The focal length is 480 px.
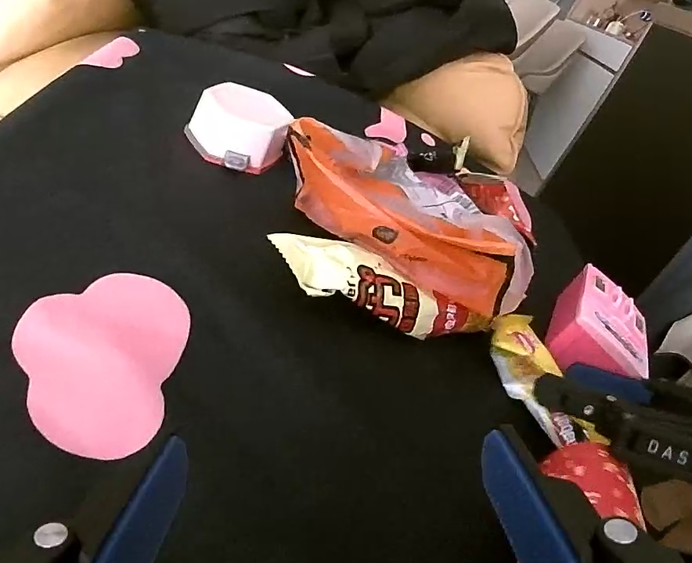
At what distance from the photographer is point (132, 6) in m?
0.50

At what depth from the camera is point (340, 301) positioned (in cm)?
25.5

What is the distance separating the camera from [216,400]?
17.8 centimetres

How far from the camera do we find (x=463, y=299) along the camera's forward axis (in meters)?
0.26

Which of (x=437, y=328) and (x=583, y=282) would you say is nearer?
(x=437, y=328)

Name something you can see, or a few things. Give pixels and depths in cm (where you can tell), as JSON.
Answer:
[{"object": "packet", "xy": [519, 359], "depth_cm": 26.4}, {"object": "orange bag", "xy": [401, 210]}, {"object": "red paper cup", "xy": [589, 492]}]

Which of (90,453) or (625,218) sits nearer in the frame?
(90,453)

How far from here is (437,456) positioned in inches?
8.26

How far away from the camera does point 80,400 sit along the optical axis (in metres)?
0.15

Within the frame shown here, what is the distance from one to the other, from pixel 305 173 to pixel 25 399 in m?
0.17

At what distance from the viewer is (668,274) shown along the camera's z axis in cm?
52.5

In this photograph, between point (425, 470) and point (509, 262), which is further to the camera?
point (509, 262)

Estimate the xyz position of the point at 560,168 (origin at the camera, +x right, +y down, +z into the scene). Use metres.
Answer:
(0.448, -0.242, 0.922)

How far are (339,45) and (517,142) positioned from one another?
252 millimetres

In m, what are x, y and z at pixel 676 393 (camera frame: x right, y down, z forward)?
(0.204, 0.064, 0.238)

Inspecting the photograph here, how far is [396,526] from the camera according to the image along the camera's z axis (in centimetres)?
17.3

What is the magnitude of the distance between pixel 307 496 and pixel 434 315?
121mm

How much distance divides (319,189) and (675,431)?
0.688 feet
